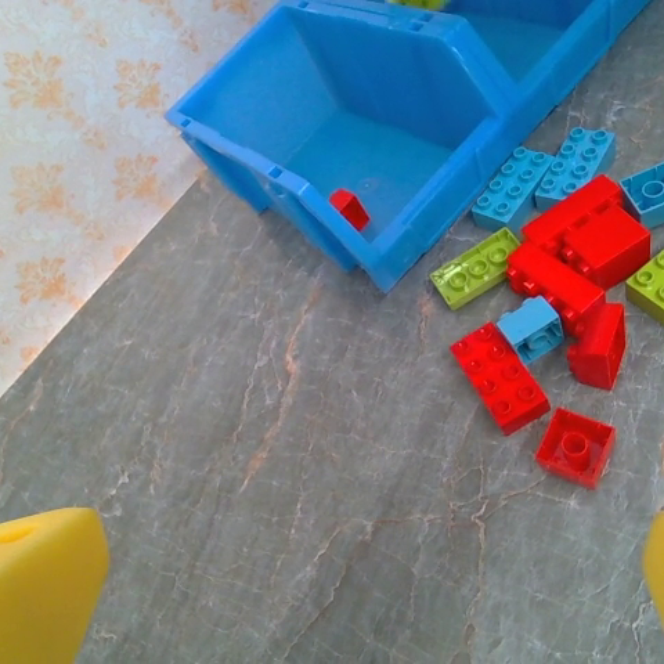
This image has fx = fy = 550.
Is the gripper's aim off the bin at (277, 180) by no more than 3 centimeters? Answer yes or no.
No.
Is the gripper going to be short of the bin even after moving 13 centimeters in the direction it points? Answer yes or no.
Yes.
